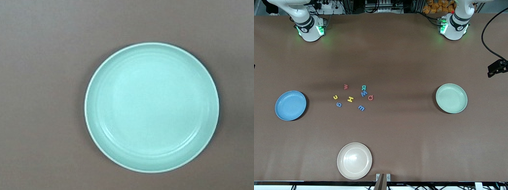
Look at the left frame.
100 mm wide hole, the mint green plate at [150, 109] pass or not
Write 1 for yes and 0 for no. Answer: 0
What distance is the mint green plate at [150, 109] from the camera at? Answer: 23 in
